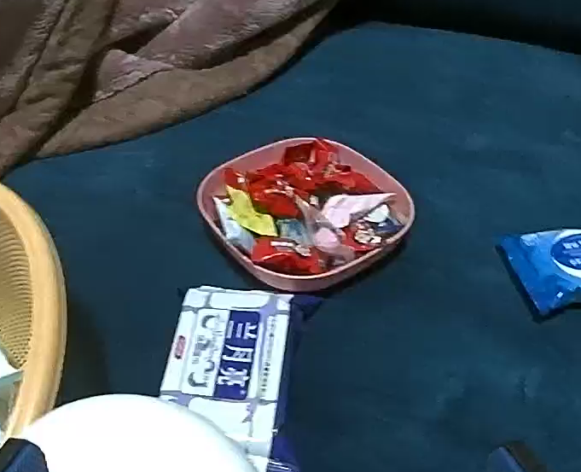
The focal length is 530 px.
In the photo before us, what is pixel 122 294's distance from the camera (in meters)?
0.355

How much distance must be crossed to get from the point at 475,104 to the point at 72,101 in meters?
0.405

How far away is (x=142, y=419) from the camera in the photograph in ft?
0.478

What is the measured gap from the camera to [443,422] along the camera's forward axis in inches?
11.30

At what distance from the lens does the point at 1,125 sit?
1.464ft

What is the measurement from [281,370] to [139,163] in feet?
0.835

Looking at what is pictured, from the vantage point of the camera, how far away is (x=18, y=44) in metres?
0.408

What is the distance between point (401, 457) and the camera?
0.899 ft

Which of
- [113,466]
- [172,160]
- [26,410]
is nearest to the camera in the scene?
[113,466]

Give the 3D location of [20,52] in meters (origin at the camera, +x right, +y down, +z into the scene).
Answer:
(-0.242, -0.175, 0.415)

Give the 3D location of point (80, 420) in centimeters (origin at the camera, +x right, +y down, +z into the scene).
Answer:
(-6.4, 5.5, 14.4)

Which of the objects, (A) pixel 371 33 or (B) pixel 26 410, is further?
(A) pixel 371 33

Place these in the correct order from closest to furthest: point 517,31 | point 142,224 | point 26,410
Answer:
point 26,410 < point 142,224 < point 517,31

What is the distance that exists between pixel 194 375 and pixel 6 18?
34.5cm

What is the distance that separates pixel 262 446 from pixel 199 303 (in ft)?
0.330

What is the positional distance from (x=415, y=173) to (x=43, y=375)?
1.106 ft

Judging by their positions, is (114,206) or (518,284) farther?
(114,206)

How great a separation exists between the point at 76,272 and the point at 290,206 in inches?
6.53

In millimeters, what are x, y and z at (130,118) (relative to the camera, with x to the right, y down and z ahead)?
(-152, -116, 481)

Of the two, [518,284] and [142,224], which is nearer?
[518,284]

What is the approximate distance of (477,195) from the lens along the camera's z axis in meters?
0.422

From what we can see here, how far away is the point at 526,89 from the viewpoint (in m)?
0.544

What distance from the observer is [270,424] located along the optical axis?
267 millimetres
